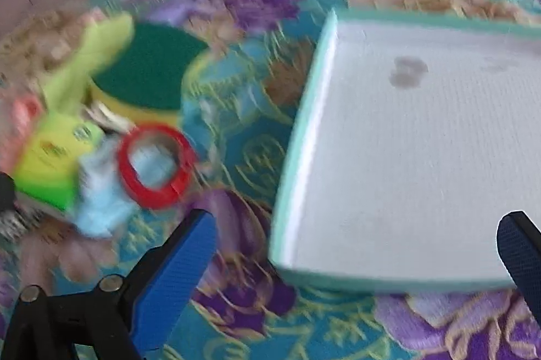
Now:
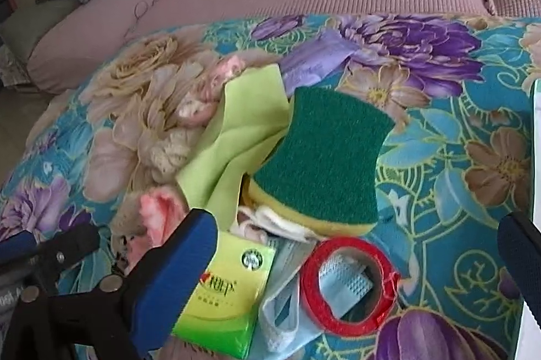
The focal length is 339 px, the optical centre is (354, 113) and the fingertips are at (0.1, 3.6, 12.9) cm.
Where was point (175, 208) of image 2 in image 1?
[37, 109]
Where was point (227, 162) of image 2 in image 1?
[79, 78]
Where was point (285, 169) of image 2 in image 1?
[115, 72]
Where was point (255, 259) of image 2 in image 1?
[84, 132]
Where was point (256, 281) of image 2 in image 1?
[84, 150]
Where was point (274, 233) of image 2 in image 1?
[106, 127]
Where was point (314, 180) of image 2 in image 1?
[135, 79]
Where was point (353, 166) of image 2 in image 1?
[168, 71]
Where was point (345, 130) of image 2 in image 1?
[167, 48]
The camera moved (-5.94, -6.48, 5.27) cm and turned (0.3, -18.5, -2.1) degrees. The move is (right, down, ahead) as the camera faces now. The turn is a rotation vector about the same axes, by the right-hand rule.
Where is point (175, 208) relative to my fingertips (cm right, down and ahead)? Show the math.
Same point in image 1: (37, 109)
Lens distortion: too large to triangulate
Depth by eye: about 16.9 cm
Right of the camera: about -10.3 cm
Down from the camera: about 5.5 cm
Offset = (right, down, depth) - fingertips = (-10.3, 5.5, 16.9) - (0.1, 3.6, 12.9) = (-10.4, 1.9, 4.0) cm
Between the fingers? no
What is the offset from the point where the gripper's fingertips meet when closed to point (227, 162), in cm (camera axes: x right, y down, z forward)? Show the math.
Same point in image 1: (79, 78)
Lens distortion: too large to triangulate
Depth by eye: about 21.2 cm
Right of the camera: about -8.4 cm
Down from the camera: about 3.2 cm
Offset = (right, down, depth) - fingertips = (-8.4, 3.2, 21.2) - (0.1, 3.6, 12.9) = (-8.5, -0.4, 8.3) cm
Between the fingers? no
